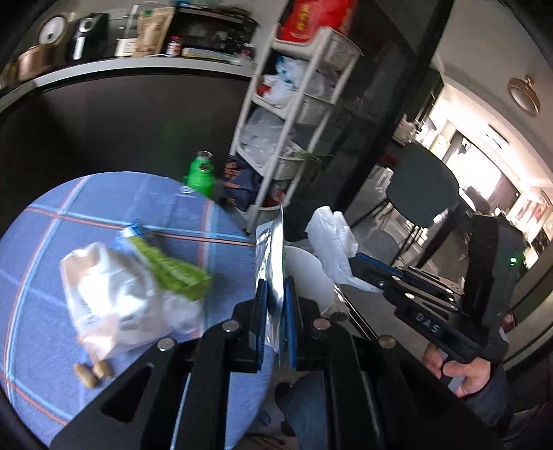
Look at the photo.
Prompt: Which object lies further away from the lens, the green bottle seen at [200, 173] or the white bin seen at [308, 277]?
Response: The green bottle is further.

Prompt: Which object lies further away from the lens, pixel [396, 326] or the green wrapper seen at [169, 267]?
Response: Pixel [396, 326] is further.

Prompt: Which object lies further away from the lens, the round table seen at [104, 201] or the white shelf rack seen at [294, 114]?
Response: The white shelf rack is further.

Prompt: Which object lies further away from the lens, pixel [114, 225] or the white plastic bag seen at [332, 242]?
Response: Pixel [114, 225] is further.

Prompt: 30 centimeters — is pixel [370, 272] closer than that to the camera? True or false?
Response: true

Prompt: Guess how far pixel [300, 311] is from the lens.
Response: 3.5 inches.

